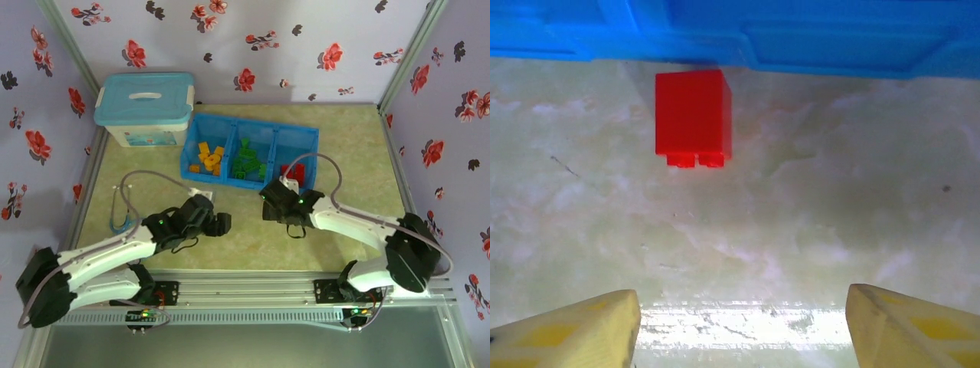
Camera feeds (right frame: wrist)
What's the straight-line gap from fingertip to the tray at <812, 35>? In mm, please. I'd put it at 98 millimeters.
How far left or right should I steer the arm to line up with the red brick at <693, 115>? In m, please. 0.022 meters left or so.
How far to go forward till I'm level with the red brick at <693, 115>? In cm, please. Roughly 6.8 centimeters ahead of the tips.
